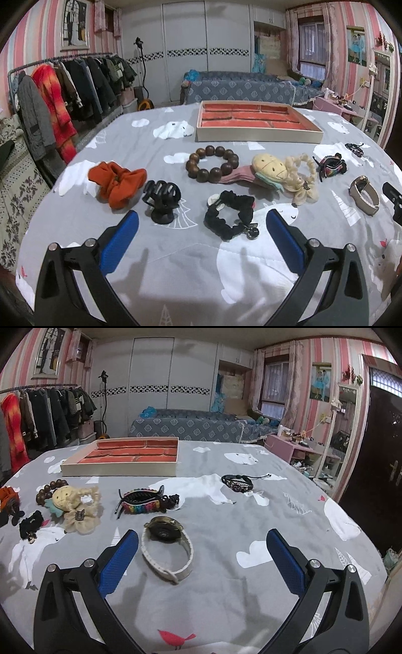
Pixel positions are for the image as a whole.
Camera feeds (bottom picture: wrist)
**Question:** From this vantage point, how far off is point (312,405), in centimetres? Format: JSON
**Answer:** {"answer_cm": 171.5}

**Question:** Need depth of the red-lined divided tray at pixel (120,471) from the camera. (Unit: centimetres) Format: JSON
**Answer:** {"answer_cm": 32.4}

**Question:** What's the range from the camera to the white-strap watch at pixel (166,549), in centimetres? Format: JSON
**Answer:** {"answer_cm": 18.0}

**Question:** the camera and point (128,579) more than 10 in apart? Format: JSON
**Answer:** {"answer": false}

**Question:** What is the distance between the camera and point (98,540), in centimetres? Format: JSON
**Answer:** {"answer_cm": 17.1}

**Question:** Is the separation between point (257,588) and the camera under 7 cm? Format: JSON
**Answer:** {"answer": false}

